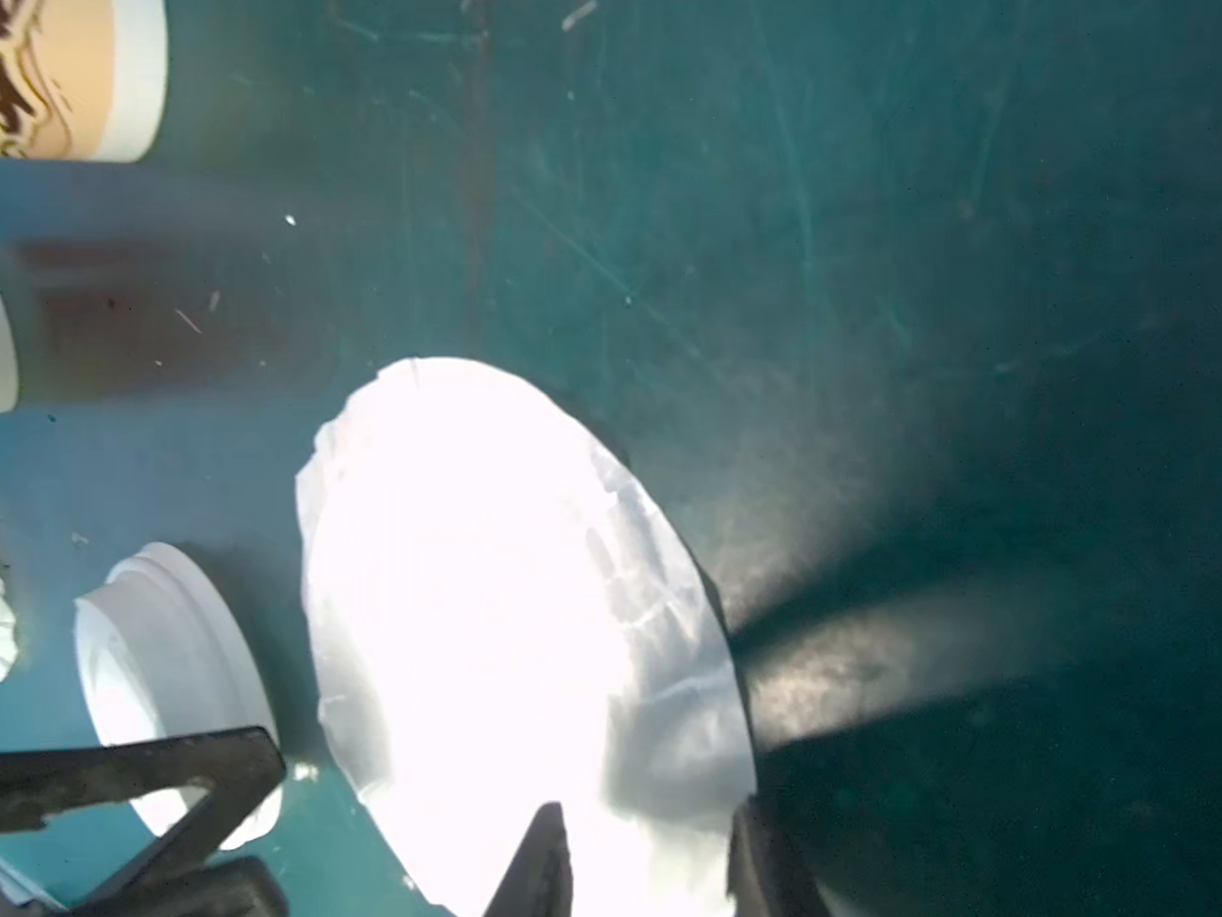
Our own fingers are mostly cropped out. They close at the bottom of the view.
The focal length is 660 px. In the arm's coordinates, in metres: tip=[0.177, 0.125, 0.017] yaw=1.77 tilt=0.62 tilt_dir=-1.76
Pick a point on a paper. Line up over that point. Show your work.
Paper: pixel (516, 633)
Going straight down, the gripper lands at: (680, 803)
Gap right in the image ≈ -0.033 m
Gap up in the image ≈ 0.019 m
Image right, in the arm's axes = (cos(yaw), sin(yaw)) = (cos(1.77), sin(1.77)) = (-0.198, 0.980)
Image up, in the arm's axes = (-sin(yaw), cos(yaw)) = (-0.980, -0.198)
Move = gap right × image right + gap up × image up = -0.033 × (-0.198, 0.980) + 0.019 × (-0.980, -0.198) = (-0.012, -0.036) m
Goal = tip + move = (0.177, 0.125) + (-0.012, -0.036) = (0.165, 0.089) m
Distance to move = √((-0.012)² + (-0.036)²) = 0.038 m
Lined up before the move (within 0.02 m)? 0.038 ≥ 0.02, so no
